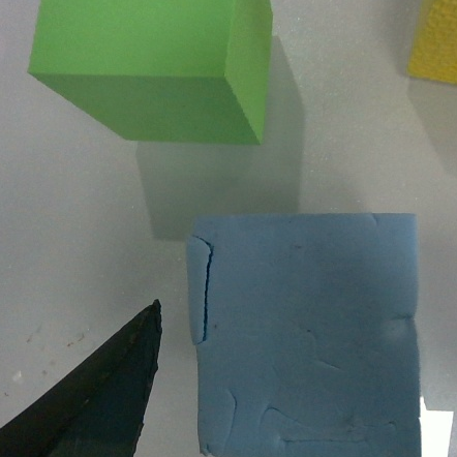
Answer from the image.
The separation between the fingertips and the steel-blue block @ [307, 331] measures 7 mm.
